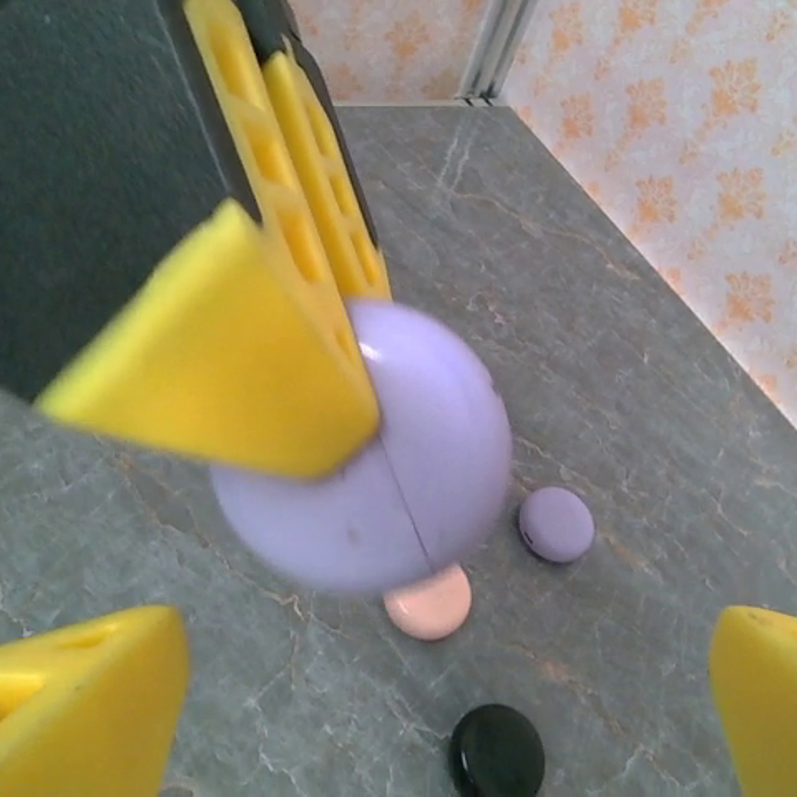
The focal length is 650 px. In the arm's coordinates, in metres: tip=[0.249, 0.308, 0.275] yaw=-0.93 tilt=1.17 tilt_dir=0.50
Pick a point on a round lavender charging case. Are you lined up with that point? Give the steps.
Round lavender charging case: pixel (367, 450)
Spot straight below the gripper: below the image
Offset right in the image ≈ -0.016 m
Offset up in the image ≈ 0.022 m
Image right, in the arm's axes = (cos(yaw), sin(yaw)) = (cos(-0.93), sin(-0.93)) = (0.598, -0.802)
Image up, in the arm's axes = (-sin(yaw), cos(yaw)) = (0.802, 0.598)
Move = offset right × image right + offset up × image up = -0.016 × (0.598, -0.802) + 0.022 × (0.802, 0.598) = (0.008, 0.026) m
Goal = tip + move = (0.249, 0.308) + (0.008, 0.026) = (0.257, 0.334) m
Length of the move = √(0.008² + 0.026²) = 0.027 m
Lined up (within 0.02 m)? 0.027 ≥ 0.02, so no
